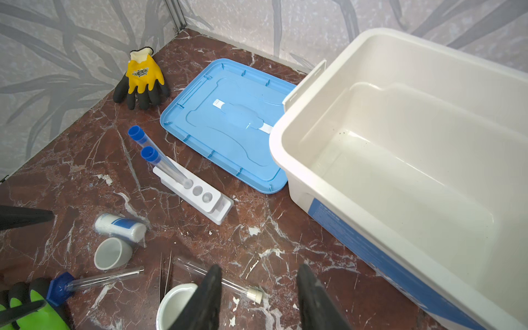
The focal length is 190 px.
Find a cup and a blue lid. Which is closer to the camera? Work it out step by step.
Cup: at (112, 256), depth: about 30.6 cm
Blue lid: at (220, 116), depth: about 43.5 cm
Depths: 30.6 < 43.5
Closer: cup
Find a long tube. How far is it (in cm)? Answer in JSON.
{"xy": [101, 280], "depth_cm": 31.5}
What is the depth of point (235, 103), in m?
0.447
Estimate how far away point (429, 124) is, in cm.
27.4
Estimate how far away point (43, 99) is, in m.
0.487
